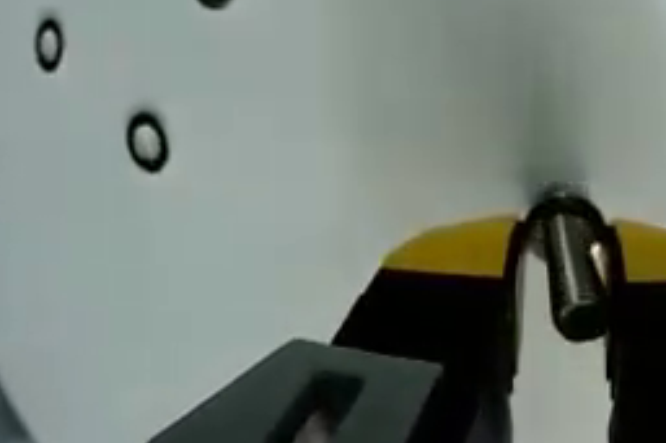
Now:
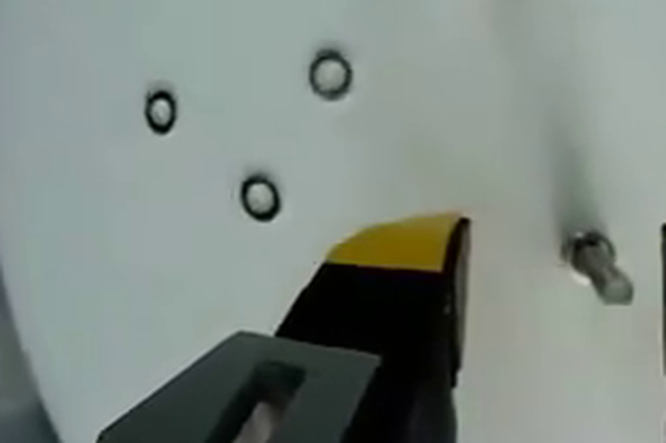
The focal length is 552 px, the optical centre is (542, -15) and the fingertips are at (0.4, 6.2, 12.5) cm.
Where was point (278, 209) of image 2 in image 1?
[166, 155]
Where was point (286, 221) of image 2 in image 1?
[173, 171]
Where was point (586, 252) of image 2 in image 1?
[543, 226]
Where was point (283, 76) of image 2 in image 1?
out of view
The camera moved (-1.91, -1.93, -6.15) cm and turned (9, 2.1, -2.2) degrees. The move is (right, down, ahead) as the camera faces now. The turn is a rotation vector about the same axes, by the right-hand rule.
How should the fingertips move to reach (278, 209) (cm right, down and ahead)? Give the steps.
Same point in image 1: (166, 155)
Lens distortion: too large to triangulate
Depth ≈ 18.1 cm
Right of the camera ≈ -10.1 cm
Down from the camera ≈ 8.5 cm
From the fingertips = (right, down, depth) − fingertips = (-10.1, 8.5, 18.1) − (0.4, 6.2, 12.5) = (-10.5, 2.3, 5.6) cm
Is that point where the fingertips would close? no
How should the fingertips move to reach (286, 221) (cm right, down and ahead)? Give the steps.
Same point in image 1: (173, 171)
Lens distortion: too large to triangulate
Depth ≈ 18.0 cm
Right of the camera ≈ -9.7 cm
Down from the camera ≈ 9.0 cm
From the fingertips = (right, down, depth) − fingertips = (-9.7, 9.0, 18.0) − (0.4, 6.2, 12.5) = (-10.1, 2.8, 5.5) cm
Is that point where the fingertips would close? no
